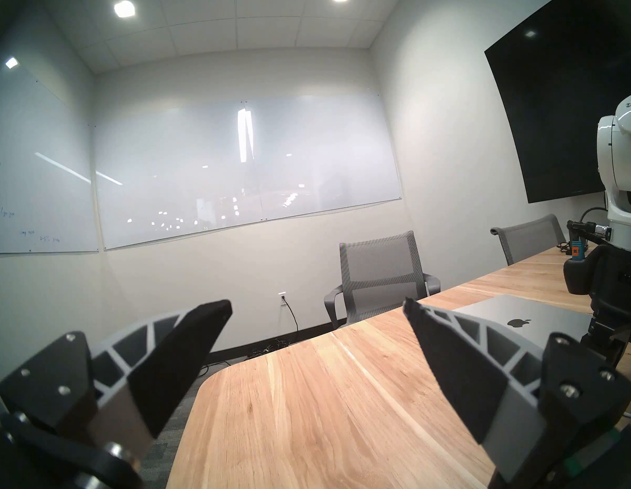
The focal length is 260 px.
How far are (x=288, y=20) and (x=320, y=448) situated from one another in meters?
3.10

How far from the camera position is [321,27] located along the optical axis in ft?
7.65

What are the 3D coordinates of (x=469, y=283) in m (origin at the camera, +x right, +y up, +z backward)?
(0.513, -0.130, -0.808)

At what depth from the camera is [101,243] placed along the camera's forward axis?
203.3 centimetres

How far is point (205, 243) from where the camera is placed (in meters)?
2.23

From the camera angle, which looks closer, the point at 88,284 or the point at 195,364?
the point at 195,364

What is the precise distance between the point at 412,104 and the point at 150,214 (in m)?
2.63

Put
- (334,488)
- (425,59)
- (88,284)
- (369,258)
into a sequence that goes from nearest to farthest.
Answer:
(334,488), (369,258), (88,284), (425,59)

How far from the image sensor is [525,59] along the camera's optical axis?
1.04 m

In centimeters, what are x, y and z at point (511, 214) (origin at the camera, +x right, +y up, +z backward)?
(135.0, 20.2, -159.8)

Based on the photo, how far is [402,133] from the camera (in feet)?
8.19

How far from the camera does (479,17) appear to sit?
1375 millimetres

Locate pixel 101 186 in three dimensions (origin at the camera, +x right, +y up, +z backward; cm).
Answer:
(-195.2, 51.7, -205.0)

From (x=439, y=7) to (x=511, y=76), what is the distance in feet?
3.68

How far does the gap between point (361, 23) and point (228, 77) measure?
1.52 m

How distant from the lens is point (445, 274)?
7.632ft

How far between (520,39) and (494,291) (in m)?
1.42

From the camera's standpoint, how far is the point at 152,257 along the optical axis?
213.0 centimetres

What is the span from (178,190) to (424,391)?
2426 millimetres

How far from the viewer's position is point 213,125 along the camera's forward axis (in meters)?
2.30

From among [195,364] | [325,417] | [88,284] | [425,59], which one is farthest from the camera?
[425,59]

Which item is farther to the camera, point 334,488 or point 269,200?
point 269,200

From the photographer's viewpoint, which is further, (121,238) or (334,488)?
(121,238)
